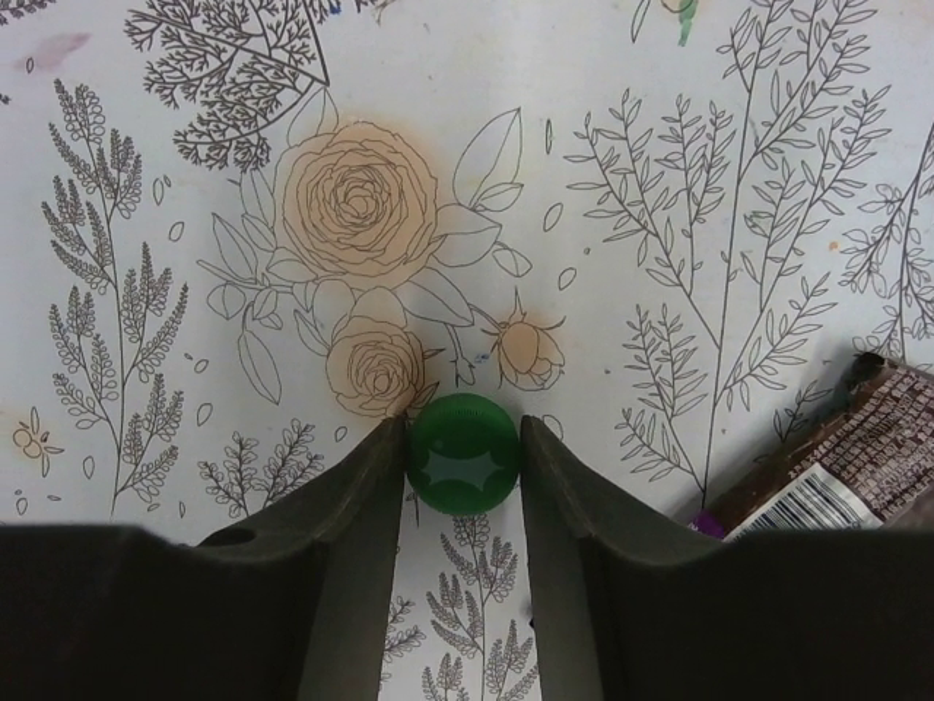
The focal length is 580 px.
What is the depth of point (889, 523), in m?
0.136
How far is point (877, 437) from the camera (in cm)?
13.5
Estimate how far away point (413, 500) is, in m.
0.158
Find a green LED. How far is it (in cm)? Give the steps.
Position in the image: (464, 453)
Edge pixels: (460, 515), (469, 394)
Size in pixels = √((469 − 460)² + (515 − 394)²) = 121 px
Actual size ≈ 3.0 cm
Depth = focal length × actual size ÷ size in pixels = 580 × 3.0 ÷ 121 = 14.4 cm
